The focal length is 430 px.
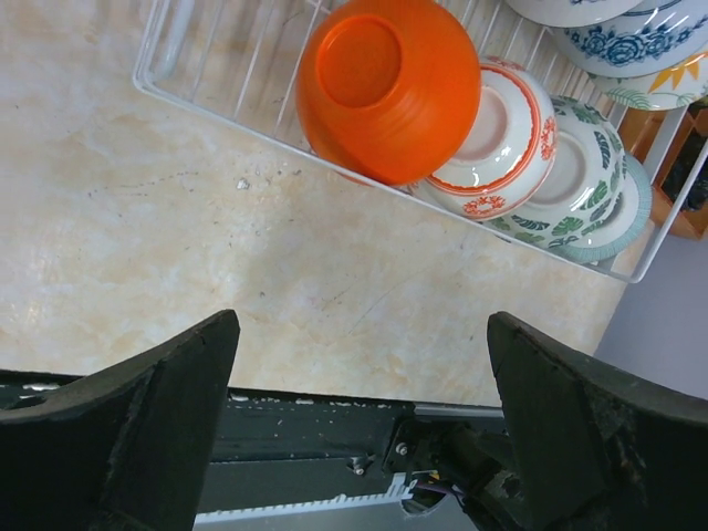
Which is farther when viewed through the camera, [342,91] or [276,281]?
[276,281]

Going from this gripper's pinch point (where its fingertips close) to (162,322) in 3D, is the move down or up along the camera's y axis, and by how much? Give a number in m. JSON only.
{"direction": "down", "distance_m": 0.023}

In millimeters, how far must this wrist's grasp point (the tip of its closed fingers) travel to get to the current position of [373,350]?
290

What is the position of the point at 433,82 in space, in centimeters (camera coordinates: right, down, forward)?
(3.7, -9.3, 21.7)

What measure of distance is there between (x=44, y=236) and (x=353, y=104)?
20.9 cm

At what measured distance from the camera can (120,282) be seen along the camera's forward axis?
0.30m

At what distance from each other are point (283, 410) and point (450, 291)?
208 mm

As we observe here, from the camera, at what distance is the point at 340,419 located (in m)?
0.44

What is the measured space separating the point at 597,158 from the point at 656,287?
47.8 cm

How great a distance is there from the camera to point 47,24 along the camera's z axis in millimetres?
236

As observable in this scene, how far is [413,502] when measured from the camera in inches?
21.24

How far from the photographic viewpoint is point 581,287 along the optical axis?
58.1cm

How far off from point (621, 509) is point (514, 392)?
49mm

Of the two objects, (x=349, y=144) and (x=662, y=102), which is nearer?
(x=349, y=144)

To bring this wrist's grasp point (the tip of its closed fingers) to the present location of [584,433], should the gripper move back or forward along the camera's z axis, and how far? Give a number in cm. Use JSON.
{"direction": "back", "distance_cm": 6.5}

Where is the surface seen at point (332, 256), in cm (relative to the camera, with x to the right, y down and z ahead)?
(-2.3, -0.9, 37.5)

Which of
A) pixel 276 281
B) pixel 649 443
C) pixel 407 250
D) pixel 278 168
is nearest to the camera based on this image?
pixel 649 443

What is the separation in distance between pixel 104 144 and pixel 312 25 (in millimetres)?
161

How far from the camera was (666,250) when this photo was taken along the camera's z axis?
657mm

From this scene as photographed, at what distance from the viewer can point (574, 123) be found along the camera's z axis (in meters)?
0.30

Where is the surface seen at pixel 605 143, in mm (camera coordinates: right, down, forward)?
(173, -86, 300)

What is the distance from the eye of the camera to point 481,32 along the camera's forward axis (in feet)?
1.24

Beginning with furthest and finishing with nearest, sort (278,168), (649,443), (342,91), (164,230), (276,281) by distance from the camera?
(276,281)
(278,168)
(164,230)
(342,91)
(649,443)

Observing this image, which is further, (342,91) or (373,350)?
(373,350)

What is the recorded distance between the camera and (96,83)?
0.26 metres

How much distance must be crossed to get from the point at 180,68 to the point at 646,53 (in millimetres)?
325

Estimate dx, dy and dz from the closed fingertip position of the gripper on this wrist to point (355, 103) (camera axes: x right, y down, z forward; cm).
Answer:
(-0.3, -10.1, 6.7)
